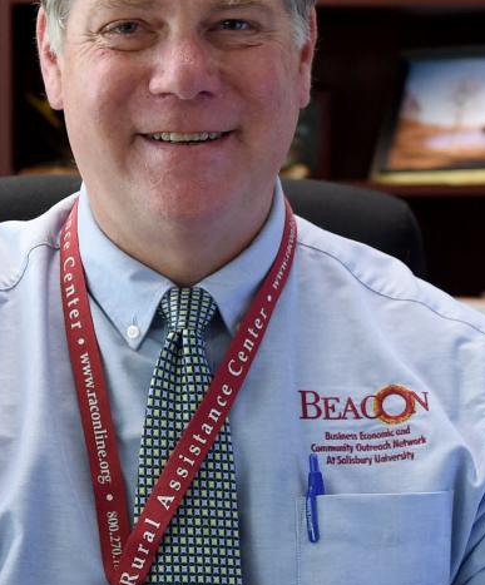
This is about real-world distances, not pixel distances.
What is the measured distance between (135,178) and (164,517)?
338 millimetres

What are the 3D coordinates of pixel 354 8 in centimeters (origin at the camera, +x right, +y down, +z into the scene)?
(23, -58, 341)

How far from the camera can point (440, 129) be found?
347 centimetres

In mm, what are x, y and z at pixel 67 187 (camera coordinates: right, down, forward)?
(-192, -115, 1789)

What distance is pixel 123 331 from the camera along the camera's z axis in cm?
145

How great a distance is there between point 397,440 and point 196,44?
1.30 feet

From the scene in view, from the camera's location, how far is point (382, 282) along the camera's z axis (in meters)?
1.57

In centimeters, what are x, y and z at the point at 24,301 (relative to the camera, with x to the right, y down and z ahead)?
(-20, 1, 147)

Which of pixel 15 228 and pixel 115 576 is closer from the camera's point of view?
pixel 115 576

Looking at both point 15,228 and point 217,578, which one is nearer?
point 217,578

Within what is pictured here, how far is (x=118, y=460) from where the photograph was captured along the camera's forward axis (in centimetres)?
138

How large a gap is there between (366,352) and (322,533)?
0.18 m

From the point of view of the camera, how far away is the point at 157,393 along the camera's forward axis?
137 cm

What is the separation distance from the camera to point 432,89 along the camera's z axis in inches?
138

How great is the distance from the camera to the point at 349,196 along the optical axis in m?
1.86

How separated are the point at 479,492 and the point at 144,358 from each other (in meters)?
0.31

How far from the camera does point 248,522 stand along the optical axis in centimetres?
138

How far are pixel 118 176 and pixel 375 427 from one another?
326 millimetres

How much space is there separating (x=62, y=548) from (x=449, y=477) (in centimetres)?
34

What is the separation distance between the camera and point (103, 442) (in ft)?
4.52
